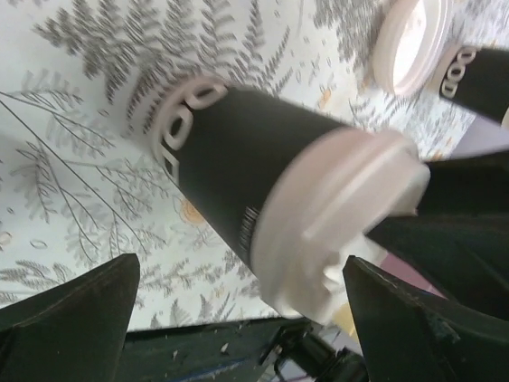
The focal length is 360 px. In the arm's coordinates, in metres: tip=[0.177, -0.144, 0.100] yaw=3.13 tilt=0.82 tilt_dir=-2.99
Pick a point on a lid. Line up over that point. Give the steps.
Lid: pixel (411, 40)
Spot straight below the gripper: (129, 179)
Error right in the image: about 0.288 m
Error up in the image: about 0.013 m
Image right, in the arm's axes = (cos(yaw), sin(yaw)) = (cos(3.13), sin(3.13)) = (-1.000, 0.012)
Image up, in the arm's axes = (-sin(yaw), cos(yaw)) = (-0.012, -1.000)
Move = error right * image right + error up * image up = 0.288 * (-1.000, 0.012) + 0.013 * (-0.012, -1.000) = (-0.288, -0.010) m
Target = tip + move = (0.177, -0.144) + (-0.288, -0.010) = (-0.111, -0.154) m
Distance to move = sqrt((-0.288)^2 + (-0.010)^2) = 0.288 m
Lined up to begin with (within 0.02 m)? 0.288 >= 0.02, so no
